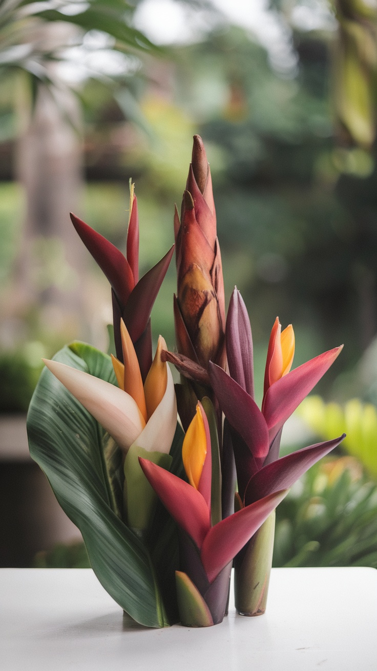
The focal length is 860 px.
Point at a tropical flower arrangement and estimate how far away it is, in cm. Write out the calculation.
Location: (172, 438)
Edges: (175, 622), (195, 135)
Apparent size = sqrt((195 - 175)^2 + (622 - 135)^2) = 487 px
Real size ≈ 48.6 cm
Depth = focal length * real size / apparent size = 860 * 48.6 / 487 = 85.8 cm
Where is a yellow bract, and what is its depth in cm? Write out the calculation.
Location: (131, 372)
Edges: (121, 319), (145, 420)
Apparent size = sqrt((145 - 121)^2 + (420 - 319)^2) = 104 px
Real size ≈ 10.3 cm
Depth = focal length * real size / apparent size = 860 * 10.3 / 104 = 85.2 cm
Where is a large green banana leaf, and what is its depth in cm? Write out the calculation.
Location: (96, 487)
Edges: (56, 356), (150, 626)
Apparent size = sqrt((150 - 56)^2 + (626 - 356)^2) = 286 px
Real size ≈ 28.5 cm
Depth = focal length * real size / apparent size = 860 * 28.5 / 286 = 85.7 cm
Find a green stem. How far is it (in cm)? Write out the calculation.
Location: (254, 571)
Edges: (245, 614), (273, 511)
Apparent size = sqrt((273 - 245)^2 + (614 - 511)^2) = 107 px
Real size ≈ 10.8 cm
Depth = focal length * real size / apparent size = 860 * 10.8 / 107 = 86.8 cm
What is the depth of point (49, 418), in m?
0.880
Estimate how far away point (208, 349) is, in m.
0.866
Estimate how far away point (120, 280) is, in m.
0.864
